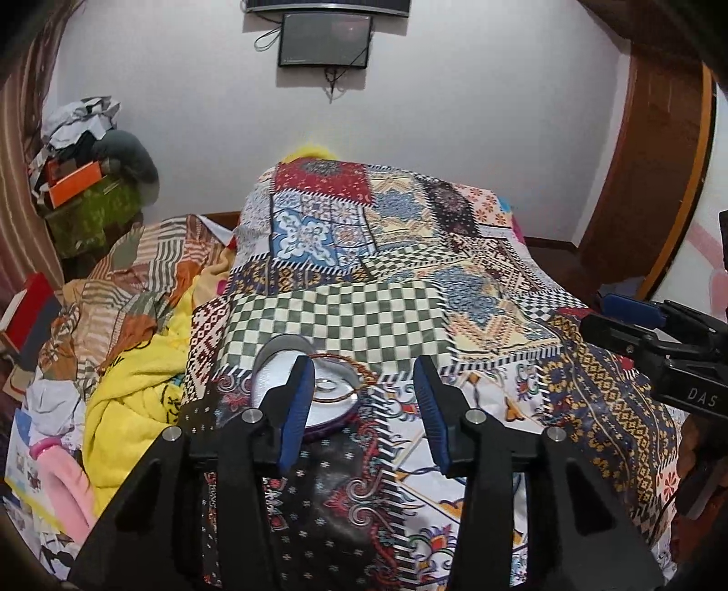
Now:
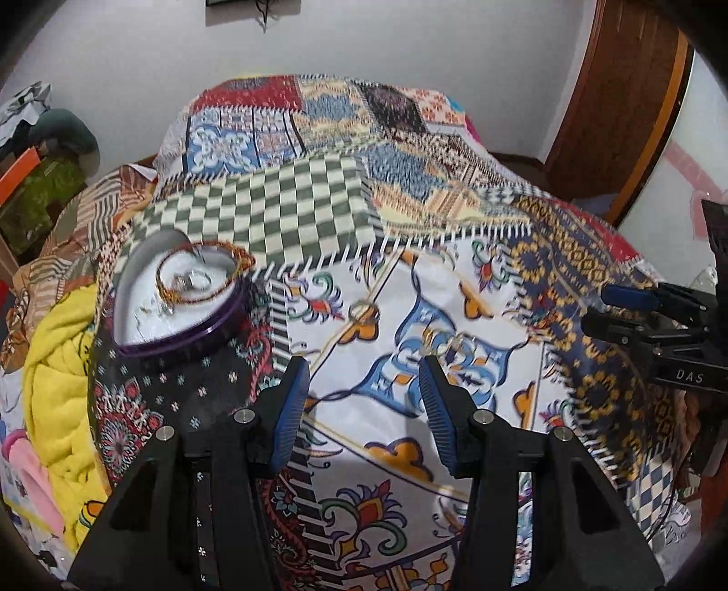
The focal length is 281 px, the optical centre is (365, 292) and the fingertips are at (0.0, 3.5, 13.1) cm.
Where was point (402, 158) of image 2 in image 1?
[468, 283]
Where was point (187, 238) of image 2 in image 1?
[306, 342]
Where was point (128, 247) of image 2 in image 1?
[242, 333]
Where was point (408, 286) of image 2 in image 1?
[471, 399]
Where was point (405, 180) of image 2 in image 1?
[470, 307]
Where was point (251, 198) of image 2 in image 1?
[353, 312]
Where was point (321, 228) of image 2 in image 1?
[412, 350]
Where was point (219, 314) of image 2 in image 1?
[347, 414]
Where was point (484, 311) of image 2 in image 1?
[519, 415]
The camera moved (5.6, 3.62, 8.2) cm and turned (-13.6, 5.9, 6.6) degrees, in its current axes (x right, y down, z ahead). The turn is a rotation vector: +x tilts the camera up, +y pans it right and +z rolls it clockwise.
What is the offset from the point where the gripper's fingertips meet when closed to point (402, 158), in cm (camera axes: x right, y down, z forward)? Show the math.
Match in image 1: (468, 283)
Lens distortion: too large to triangulate
Depth by eye ≈ 28.3 cm
Right of the camera ≈ 4.2 cm
Down from the camera ≈ -14.9 cm
From the fingertips = (right, down, depth) − fingertips = (4.2, -14.9, 28.3) − (0.0, 3.5, 13.1) = (4.2, -18.4, 15.2) cm
Between the fingers? no
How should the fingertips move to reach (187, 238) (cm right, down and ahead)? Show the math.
Match in image 1: (306, 342)
Lens distortion: too large to triangulate
Depth by eye ≈ 17.2 cm
Right of the camera ≈ -13.0 cm
Down from the camera ≈ -4.0 cm
From the fingertips = (right, down, depth) − fingertips = (-13.0, -4.0, 17.2) − (0.0, 3.5, 13.1) = (-13.0, -7.5, 4.1) cm
Between the fingers? no
